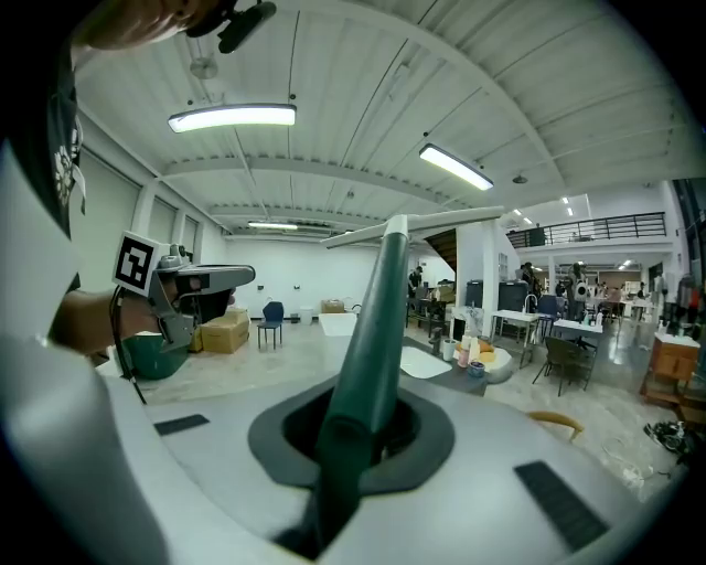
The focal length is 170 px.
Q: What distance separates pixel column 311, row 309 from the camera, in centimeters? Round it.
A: approximately 469 centimeters
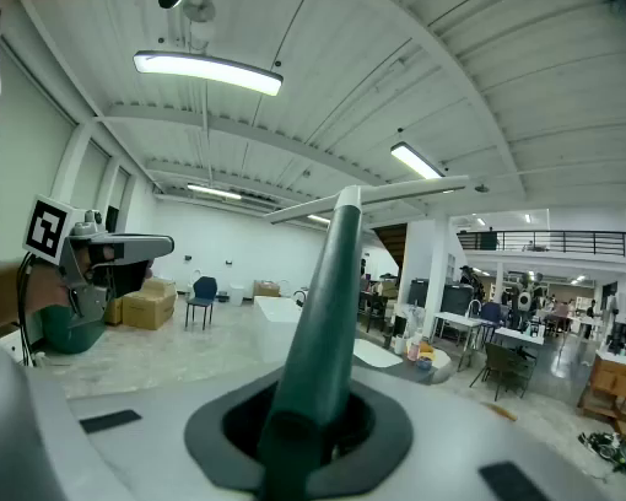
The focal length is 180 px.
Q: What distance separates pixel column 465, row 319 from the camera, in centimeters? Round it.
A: approximately 251 centimeters
